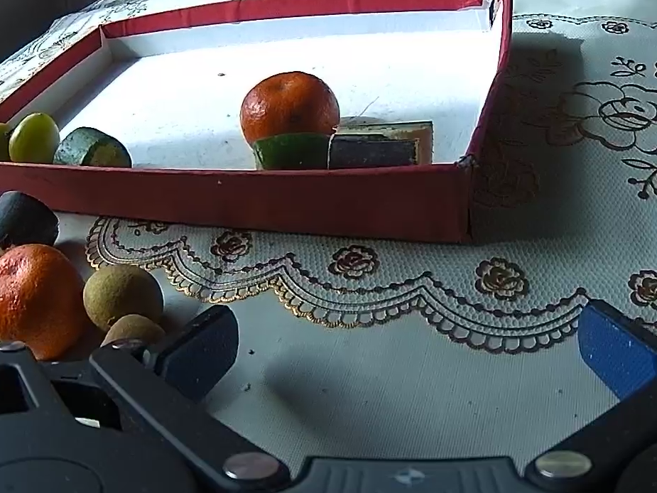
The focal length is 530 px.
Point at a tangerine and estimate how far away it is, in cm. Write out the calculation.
Location: (289, 101)
Opposite edges: (240, 111), (336, 99)
Apparent size = √((336 − 240)² + (111 − 99)²) = 97 px
True size ≈ 4.4 cm
Distance = focal length × true size ÷ apparent size = 530 × 4.4 ÷ 97 = 24.0 cm
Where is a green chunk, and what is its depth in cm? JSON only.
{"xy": [87, 147], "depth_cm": 21.7}
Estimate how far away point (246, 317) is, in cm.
17.4
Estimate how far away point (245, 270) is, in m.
0.192
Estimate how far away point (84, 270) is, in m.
0.200
